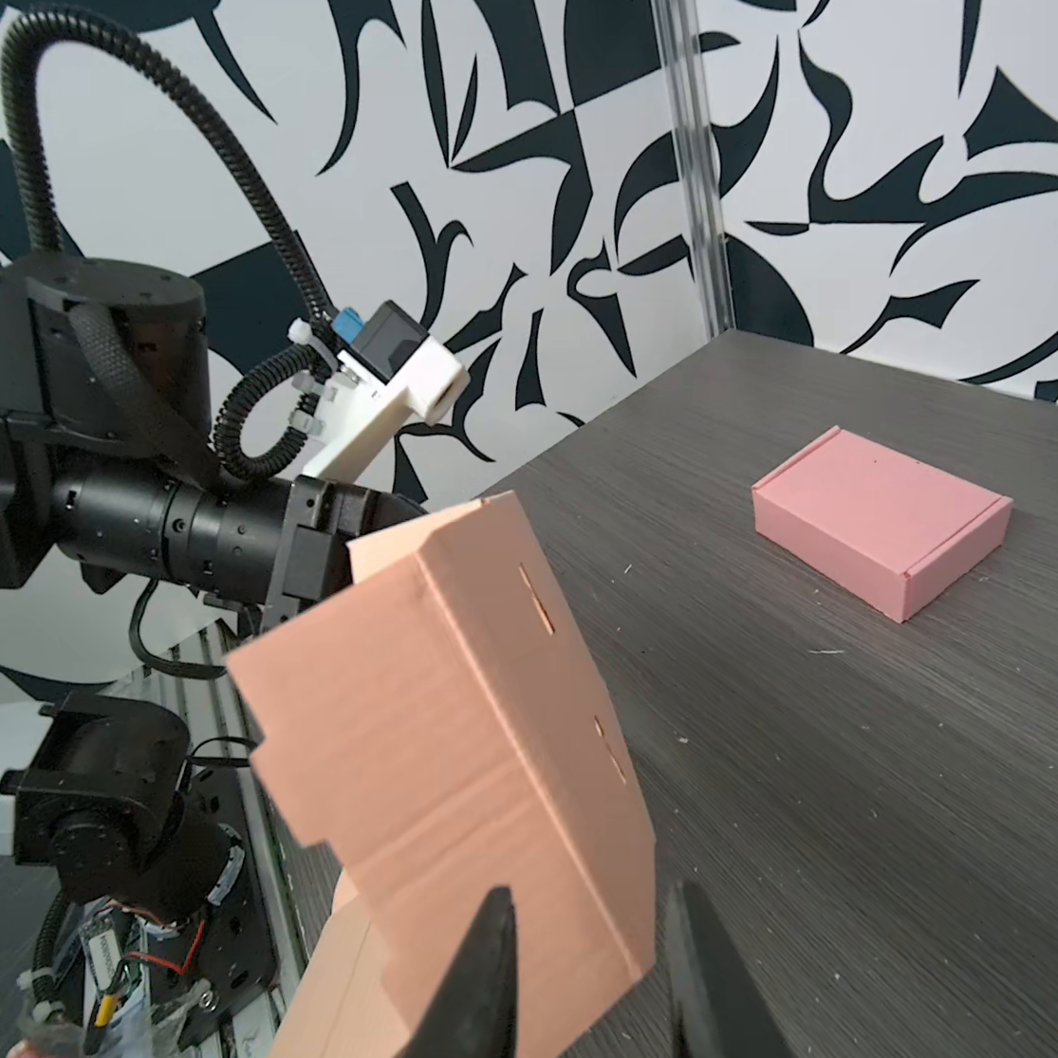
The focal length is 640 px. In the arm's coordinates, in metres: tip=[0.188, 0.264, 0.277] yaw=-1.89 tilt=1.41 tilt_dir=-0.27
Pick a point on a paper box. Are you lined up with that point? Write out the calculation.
Paper box: at (880, 518)
Where the gripper would land if lowered straight down: (628, 984)
Offset right in the image ≈ 0.159 m
Offset up in the image ≈ 0.337 m
Image right, in the arm's axes = (cos(yaw), sin(yaw)) = (cos(-1.89), sin(-1.89)) = (-0.314, -0.949)
Image up, in the arm's axes = (-sin(yaw), cos(yaw)) = (0.949, -0.314)
Move = offset right · image right + offset up · image up = 0.159 · (-0.314, -0.949) + 0.337 · (0.949, -0.314) = (0.270, -0.257) m
Goal = tip + move = (0.188, 0.264) + (0.270, -0.257) = (0.458, 0.007) m
Length of the move = √(0.270² + (-0.257)²) = 0.373 m
Lined up (within 0.02 m)? 0.373 ≥ 0.02, so no
